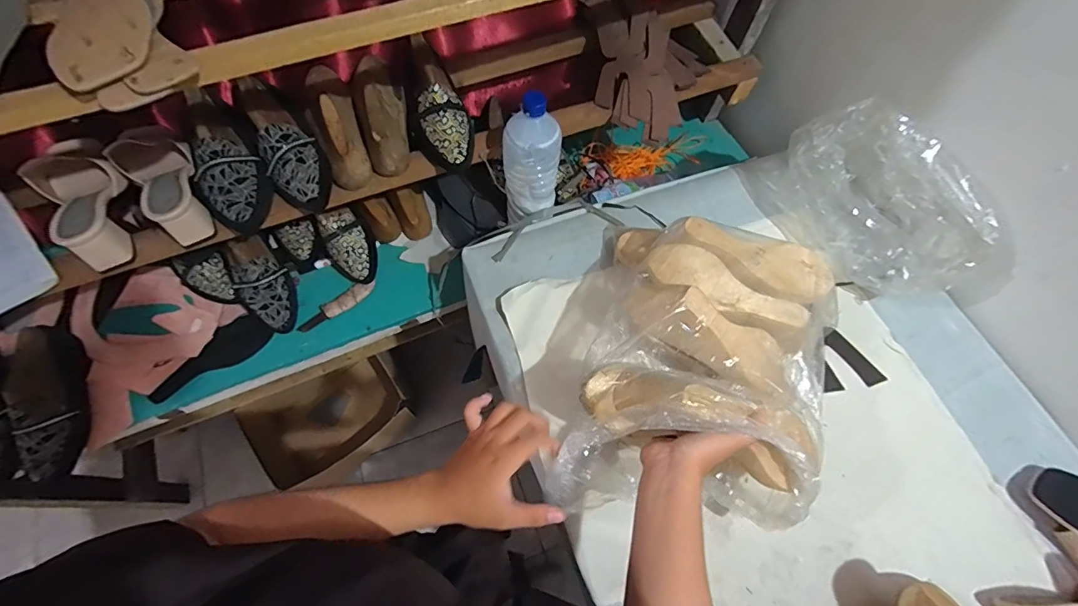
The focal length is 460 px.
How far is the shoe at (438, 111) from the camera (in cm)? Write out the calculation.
Opposite edges: (409, 40), (470, 163)
Actual span parallel to the image plane ≈ 21.3 cm
Span in pixels = √((470 - 409)² + (163 - 40)²) = 137 px
Depth = focal length · actual span / span in pixels = 460 · 21.3 / 137 = 71.5 cm
